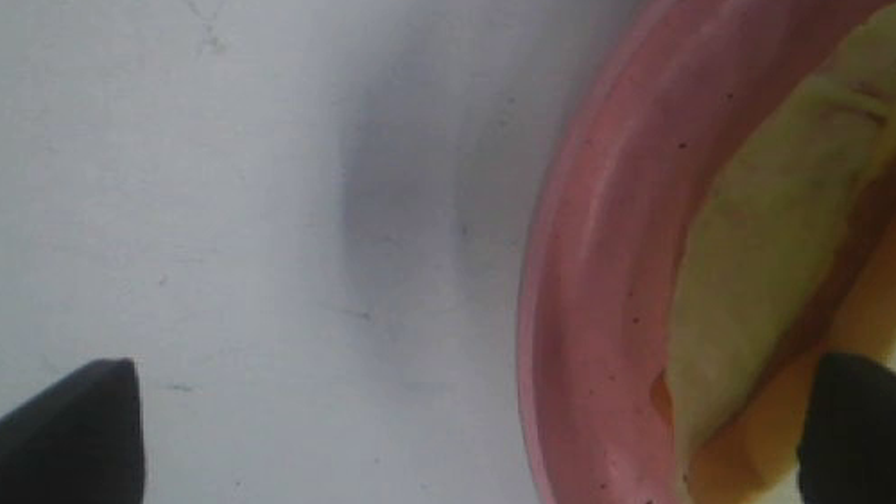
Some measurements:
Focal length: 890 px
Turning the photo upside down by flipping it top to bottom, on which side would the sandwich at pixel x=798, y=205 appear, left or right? Right.
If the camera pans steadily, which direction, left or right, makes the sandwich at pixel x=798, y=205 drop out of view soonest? Left.
